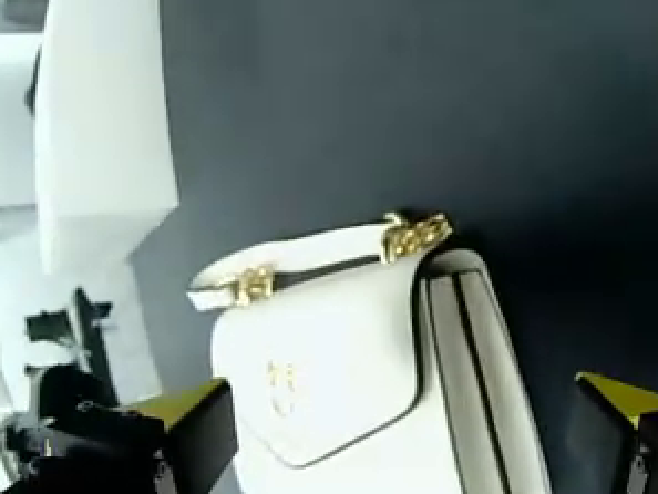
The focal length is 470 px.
Input: At what distance from the camera does the bag at [377, 393] appear? No need to be exact.
Output: 18 centimetres
Input: At what distance from the camera does the spot at [479, 406] appear? No need to be exact.
Output: 17 centimetres
Input: At what distance from the camera does the spot at [353, 34] appear? No need to be exact.
Output: 24 centimetres
Input: At what distance from the camera does the spot at [650, 335] appear? No need to be exact.
Output: 14 centimetres
Input: At what distance from the camera does the spot at [293, 461] appear? No need to be exact.
Output: 23 centimetres
